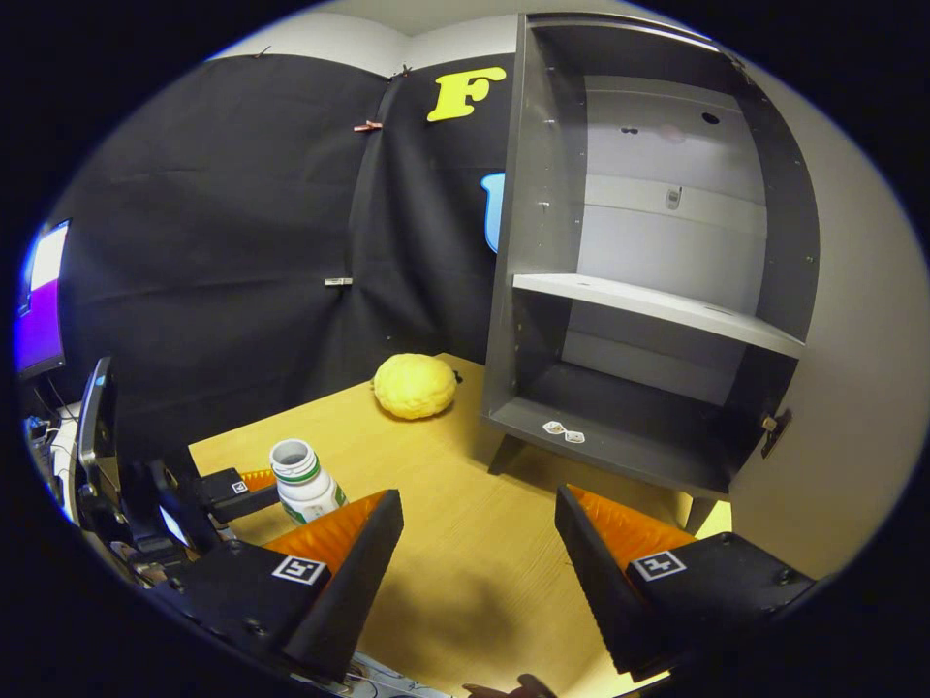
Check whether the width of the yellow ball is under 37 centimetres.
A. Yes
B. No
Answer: A
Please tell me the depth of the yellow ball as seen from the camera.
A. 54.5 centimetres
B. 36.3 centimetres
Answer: A
